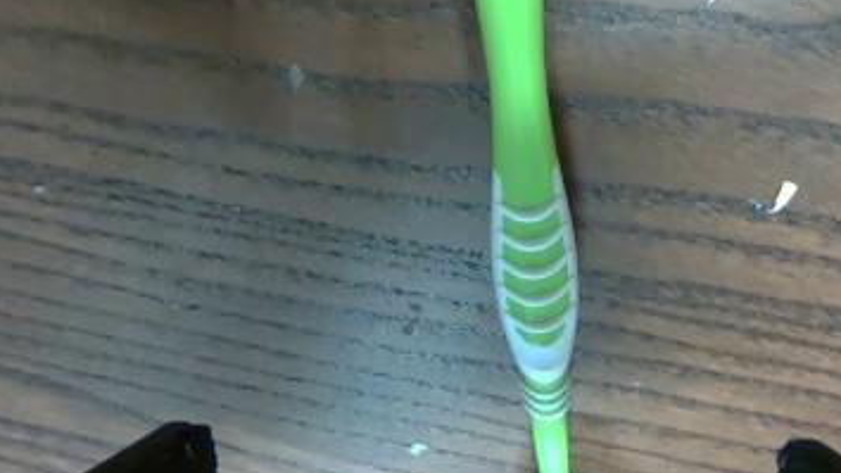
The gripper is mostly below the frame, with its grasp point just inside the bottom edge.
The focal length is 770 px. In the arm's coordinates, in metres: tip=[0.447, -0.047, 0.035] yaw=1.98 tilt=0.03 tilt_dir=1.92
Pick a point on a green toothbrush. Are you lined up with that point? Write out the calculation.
Green toothbrush: at (542, 303)
Where the gripper would land: (479, 281)
Gap right in the image ≈ 0.010 m
Gap up in the image ≈ -0.001 m
Image right, in the arm's axes = (cos(yaw), sin(yaw)) = (cos(1.98), sin(1.98)) = (-0.398, 0.917)
Image up, in the arm's axes = (-sin(yaw), cos(yaw)) = (-0.917, -0.398)
Move = gap right · image right + gap up · image up = 0.010 · (-0.398, 0.917) + (-0.001) · (-0.917, -0.398) = (-0.003, 0.010) m
Target = tip + move = (0.447, -0.047) + (-0.003, 0.010) = (0.444, -0.037) m
Distance to move = √((-0.003)² + 0.010²) = 0.010 m
Lined up (within 0.02 m)? 0.010 < 0.02, so yes
